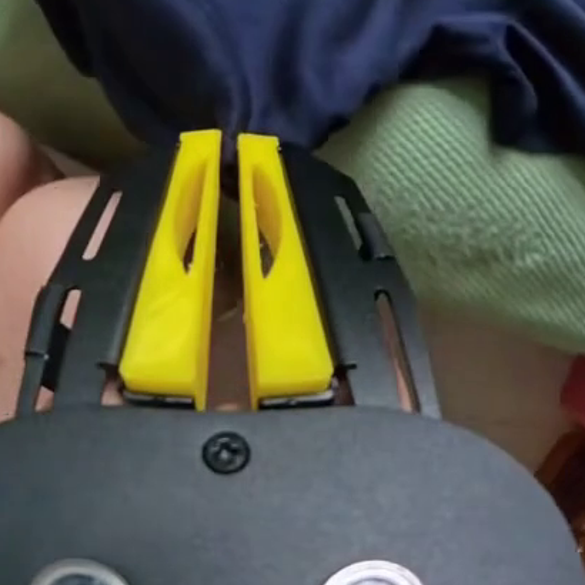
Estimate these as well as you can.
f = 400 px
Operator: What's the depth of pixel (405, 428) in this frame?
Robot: Approx. 61 mm
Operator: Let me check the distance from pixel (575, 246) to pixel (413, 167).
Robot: Approx. 160 mm
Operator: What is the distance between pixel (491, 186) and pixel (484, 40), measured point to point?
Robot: Approx. 101 mm
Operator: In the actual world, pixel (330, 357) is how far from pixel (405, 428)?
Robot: Approx. 20 mm
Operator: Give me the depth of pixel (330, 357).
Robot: Approx. 75 mm
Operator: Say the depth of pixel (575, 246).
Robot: Approx. 283 mm
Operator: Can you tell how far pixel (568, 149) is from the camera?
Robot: Approx. 257 mm
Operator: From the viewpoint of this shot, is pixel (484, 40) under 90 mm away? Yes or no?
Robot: No
